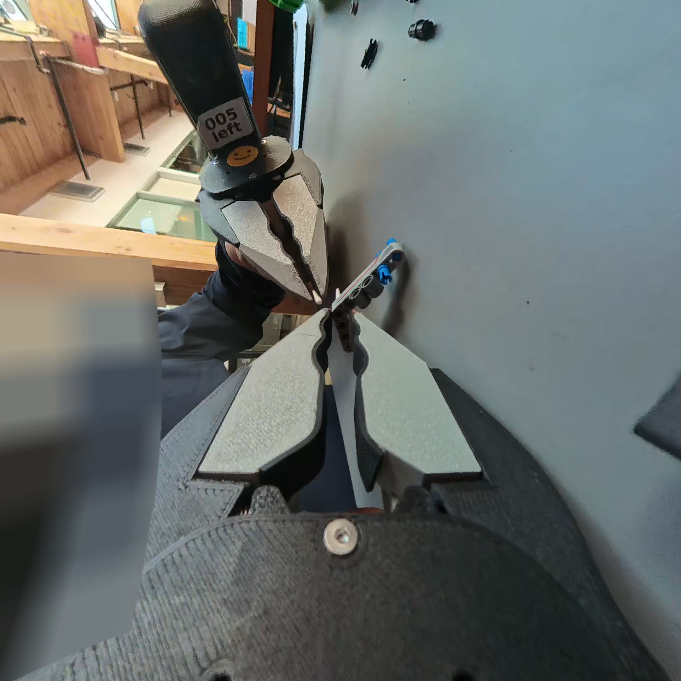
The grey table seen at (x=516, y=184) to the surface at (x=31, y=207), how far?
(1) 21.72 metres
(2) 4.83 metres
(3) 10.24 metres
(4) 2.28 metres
2
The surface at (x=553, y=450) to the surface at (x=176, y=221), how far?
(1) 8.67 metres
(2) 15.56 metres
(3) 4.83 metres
3
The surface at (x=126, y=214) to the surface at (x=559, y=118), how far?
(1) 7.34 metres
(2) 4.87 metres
2
